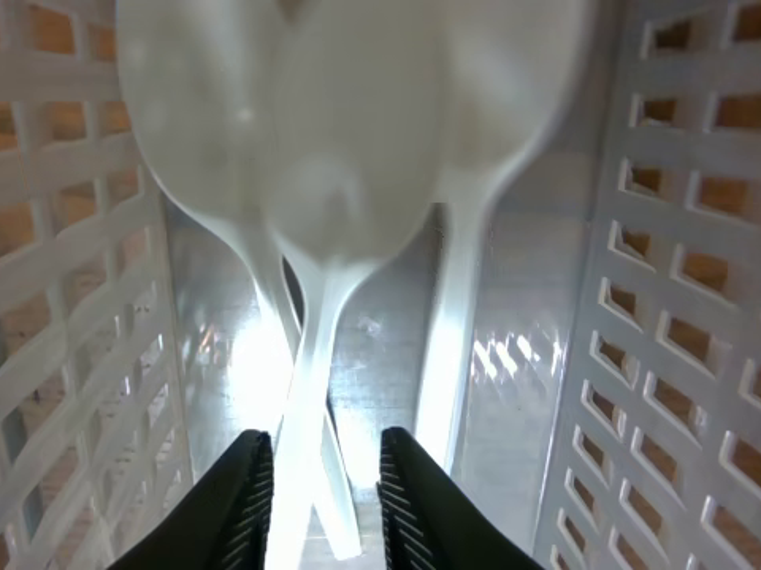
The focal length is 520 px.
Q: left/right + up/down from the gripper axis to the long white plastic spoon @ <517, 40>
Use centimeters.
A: 4.3 centimeters to the right, 7.3 centimeters up
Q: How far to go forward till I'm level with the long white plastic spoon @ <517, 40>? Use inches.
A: approx. 2.0 inches
